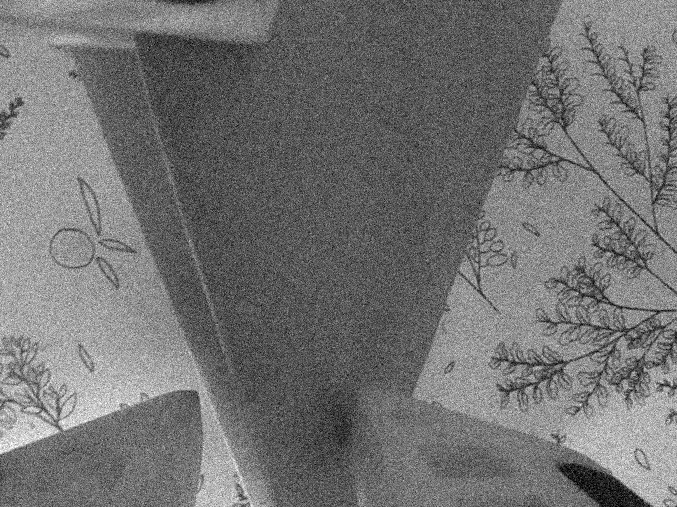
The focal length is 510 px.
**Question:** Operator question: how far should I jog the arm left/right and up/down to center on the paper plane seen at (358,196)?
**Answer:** 1.4 cm right; 3.8 cm up

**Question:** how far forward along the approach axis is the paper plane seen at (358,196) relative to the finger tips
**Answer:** 1.3 cm

